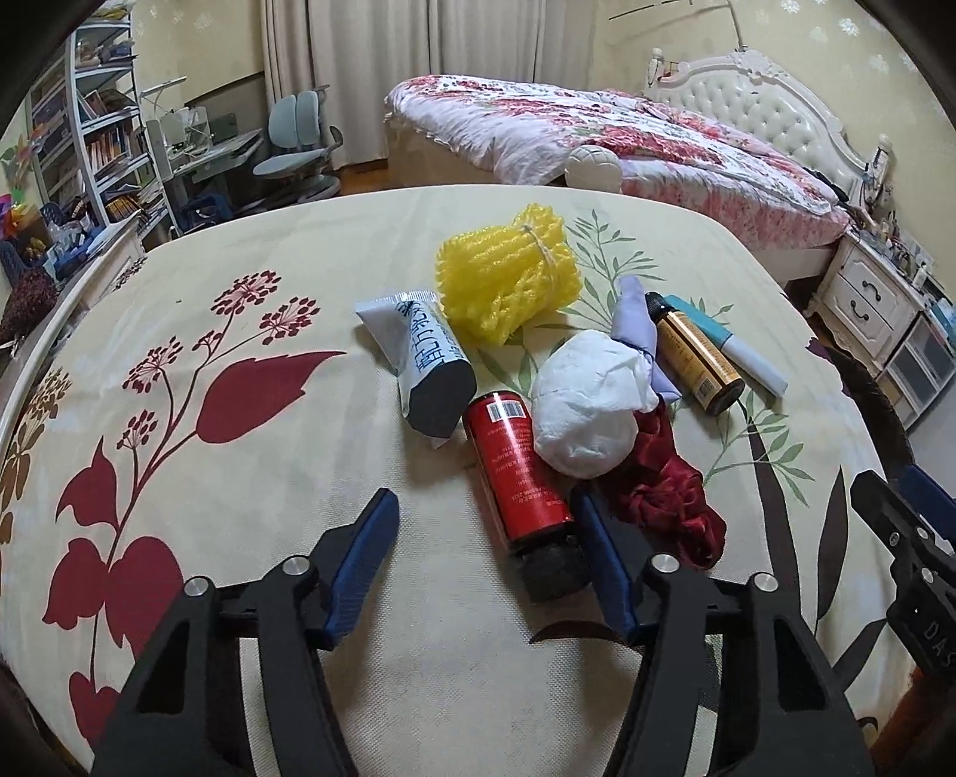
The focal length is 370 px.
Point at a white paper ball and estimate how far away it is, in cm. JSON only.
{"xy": [582, 406], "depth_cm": 10.0}
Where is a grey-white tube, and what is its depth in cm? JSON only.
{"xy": [419, 359], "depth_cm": 12.7}
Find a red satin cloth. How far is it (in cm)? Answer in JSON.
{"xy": [662, 501], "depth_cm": 10.5}
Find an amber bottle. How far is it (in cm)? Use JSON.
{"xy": [696, 359], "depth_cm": 14.4}
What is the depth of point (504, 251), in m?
0.143
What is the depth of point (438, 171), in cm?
98.5
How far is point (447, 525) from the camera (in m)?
0.120
